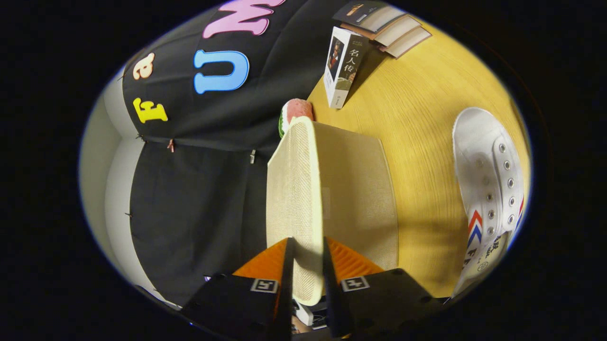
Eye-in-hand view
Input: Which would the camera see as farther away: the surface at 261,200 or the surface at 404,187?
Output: The surface at 261,200
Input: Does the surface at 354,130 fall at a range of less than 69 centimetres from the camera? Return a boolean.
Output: True
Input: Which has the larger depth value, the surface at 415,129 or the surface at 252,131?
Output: The surface at 252,131
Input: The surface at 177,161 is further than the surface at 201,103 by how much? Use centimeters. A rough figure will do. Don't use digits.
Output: Twenty-one centimetres
